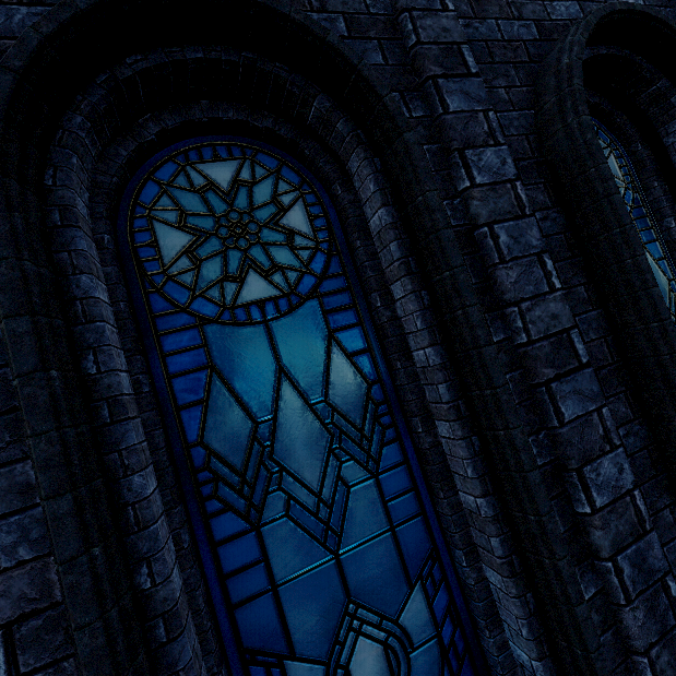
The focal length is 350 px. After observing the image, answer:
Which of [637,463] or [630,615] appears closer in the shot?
[630,615]

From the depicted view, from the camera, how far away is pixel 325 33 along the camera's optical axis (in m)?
1.69

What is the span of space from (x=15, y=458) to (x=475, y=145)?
107 inches

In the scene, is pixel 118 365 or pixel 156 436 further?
pixel 156 436

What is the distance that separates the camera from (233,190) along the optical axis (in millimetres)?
2136

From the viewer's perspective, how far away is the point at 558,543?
5.14ft

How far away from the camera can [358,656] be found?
1.89 metres

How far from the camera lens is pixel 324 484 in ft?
6.54

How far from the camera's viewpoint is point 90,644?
3.50 ft

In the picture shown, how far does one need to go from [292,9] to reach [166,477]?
2.33m

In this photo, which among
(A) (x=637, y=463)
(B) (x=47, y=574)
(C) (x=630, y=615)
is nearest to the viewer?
(B) (x=47, y=574)

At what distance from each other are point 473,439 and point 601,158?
1.86 metres

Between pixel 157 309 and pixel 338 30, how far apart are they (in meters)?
1.95

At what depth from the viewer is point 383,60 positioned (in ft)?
6.95

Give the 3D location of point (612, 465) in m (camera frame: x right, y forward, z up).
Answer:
(1.56, 1.99, -0.73)

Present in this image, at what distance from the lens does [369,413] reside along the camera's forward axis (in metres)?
2.14

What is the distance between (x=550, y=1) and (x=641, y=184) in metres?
1.75

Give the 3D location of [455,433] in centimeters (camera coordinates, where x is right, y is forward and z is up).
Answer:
(60, 179, -49)

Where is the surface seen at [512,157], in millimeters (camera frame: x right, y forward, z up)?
(1148, 2277, 1183)

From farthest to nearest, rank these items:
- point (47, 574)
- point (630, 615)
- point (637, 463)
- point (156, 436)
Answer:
point (637, 463) > point (630, 615) > point (156, 436) > point (47, 574)

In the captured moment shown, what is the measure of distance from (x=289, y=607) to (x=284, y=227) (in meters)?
2.13

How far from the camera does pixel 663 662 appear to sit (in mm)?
1861
